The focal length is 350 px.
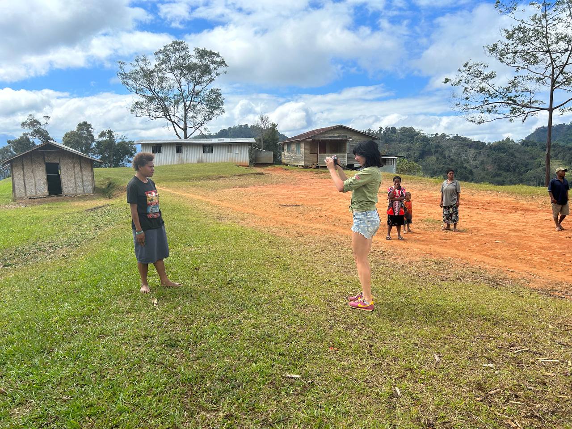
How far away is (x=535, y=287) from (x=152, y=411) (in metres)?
5.61

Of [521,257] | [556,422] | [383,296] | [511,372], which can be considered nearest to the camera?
[556,422]

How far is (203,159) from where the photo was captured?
36875 mm

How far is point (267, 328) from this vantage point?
372cm

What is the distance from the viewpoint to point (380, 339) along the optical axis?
3529 mm

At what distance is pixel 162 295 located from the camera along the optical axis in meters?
4.45

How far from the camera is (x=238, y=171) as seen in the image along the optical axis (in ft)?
97.1

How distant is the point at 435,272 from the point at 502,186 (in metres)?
16.7

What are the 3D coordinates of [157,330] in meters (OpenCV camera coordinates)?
(-1.33, 1.20, 3.61)

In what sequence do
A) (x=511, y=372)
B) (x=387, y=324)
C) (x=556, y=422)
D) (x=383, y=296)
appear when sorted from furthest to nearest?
(x=383, y=296)
(x=387, y=324)
(x=511, y=372)
(x=556, y=422)

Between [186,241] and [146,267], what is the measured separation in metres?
3.06

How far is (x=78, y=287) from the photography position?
16.2 ft

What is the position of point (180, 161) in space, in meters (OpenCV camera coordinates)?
(-11.04, -5.58, 36.41)

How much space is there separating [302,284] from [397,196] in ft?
14.9

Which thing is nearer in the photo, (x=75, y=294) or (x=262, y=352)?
(x=262, y=352)

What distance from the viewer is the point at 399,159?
4953 cm

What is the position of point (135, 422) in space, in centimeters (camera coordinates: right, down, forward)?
(-108, 150, 250)

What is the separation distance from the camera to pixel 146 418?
254 centimetres

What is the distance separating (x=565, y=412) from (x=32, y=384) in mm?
4146

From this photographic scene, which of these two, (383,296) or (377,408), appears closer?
(377,408)

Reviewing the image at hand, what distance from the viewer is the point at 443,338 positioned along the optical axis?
3.57 meters

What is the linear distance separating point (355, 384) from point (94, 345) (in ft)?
8.08
